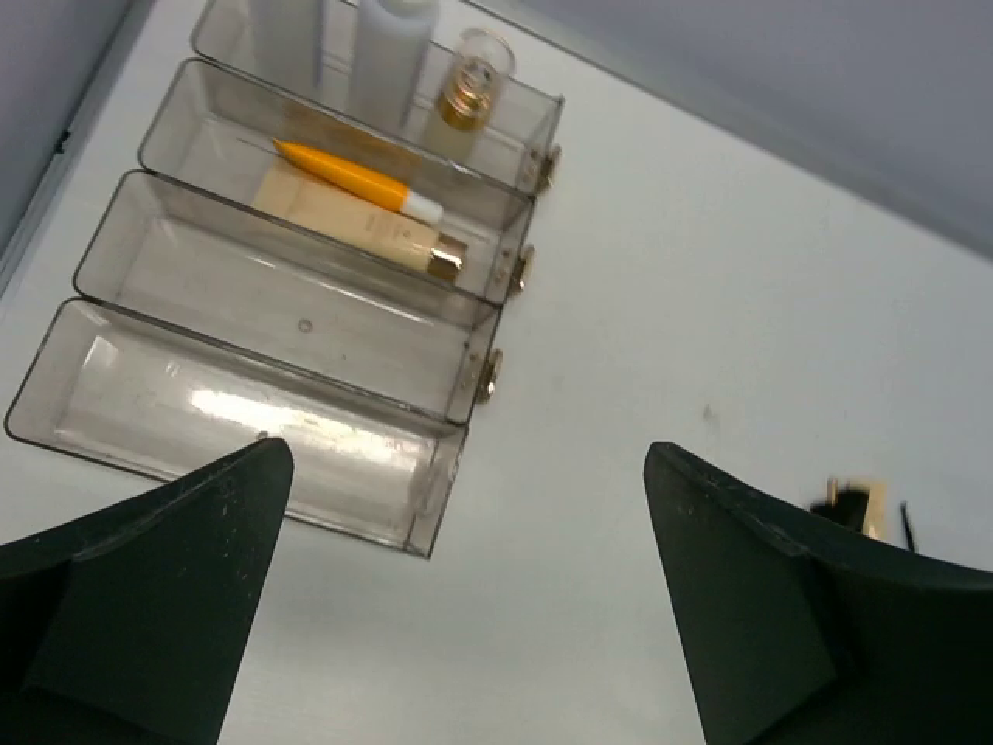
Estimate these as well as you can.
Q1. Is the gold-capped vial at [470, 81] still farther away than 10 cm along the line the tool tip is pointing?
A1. yes

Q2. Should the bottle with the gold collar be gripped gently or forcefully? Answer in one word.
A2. Gently

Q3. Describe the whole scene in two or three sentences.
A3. Clear, smoky bins sit side by side on a white surface, with small metallic fittings at their ends. Some bins hold cosmetic-style containers, while others are empty. Two dark gripper jaws reach in from the bottom, and a few small blurry items lie at the right.

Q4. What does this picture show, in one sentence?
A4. A gripper with two dark jaws is over a white surface that holds a clear organizer with four compartments, some of them containing bottles and tubes.

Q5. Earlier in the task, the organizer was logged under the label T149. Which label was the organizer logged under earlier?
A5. The organizer was logged under the label T149.

